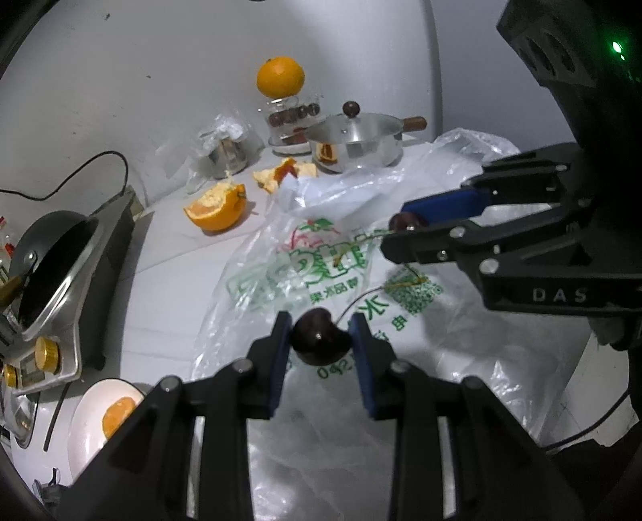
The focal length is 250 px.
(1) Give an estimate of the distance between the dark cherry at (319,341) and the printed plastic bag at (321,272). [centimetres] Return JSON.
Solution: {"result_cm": 13.6}
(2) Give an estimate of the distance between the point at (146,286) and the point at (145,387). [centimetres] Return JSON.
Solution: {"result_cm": 15.5}
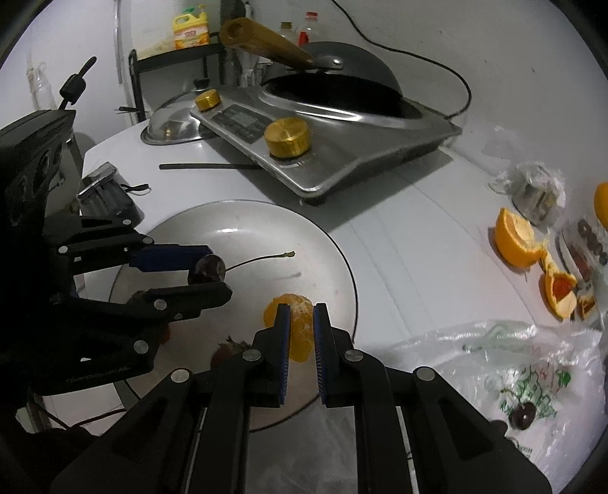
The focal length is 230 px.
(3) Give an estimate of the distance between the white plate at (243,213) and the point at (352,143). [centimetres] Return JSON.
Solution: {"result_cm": 12.2}
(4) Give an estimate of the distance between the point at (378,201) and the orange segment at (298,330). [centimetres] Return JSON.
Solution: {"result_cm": 20.7}
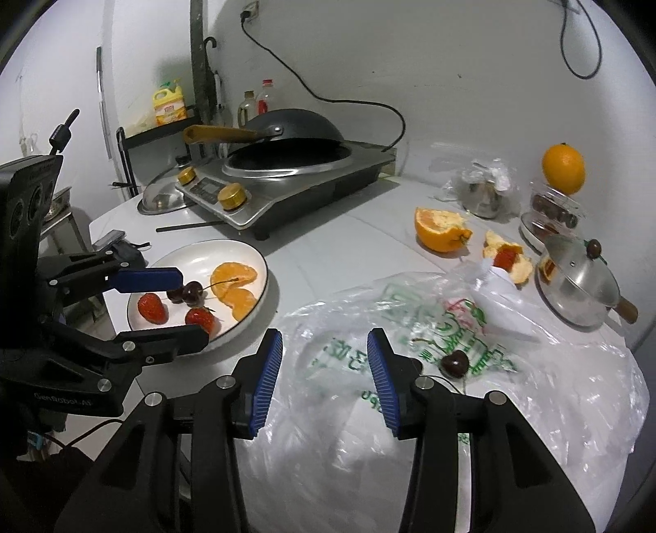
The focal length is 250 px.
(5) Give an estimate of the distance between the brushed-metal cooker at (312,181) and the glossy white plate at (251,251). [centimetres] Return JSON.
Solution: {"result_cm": 14.6}
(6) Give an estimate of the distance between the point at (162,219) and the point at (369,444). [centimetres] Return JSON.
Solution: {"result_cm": 57.3}
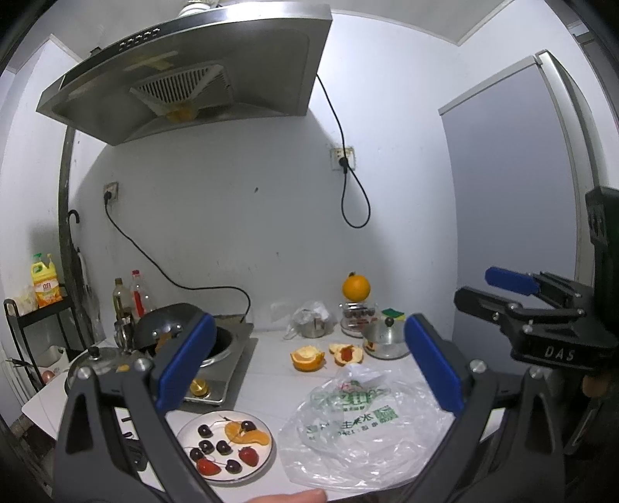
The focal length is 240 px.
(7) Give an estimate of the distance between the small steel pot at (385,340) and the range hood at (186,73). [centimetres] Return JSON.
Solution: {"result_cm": 97.3}
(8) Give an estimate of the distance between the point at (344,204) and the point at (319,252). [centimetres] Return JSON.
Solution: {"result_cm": 20.5}
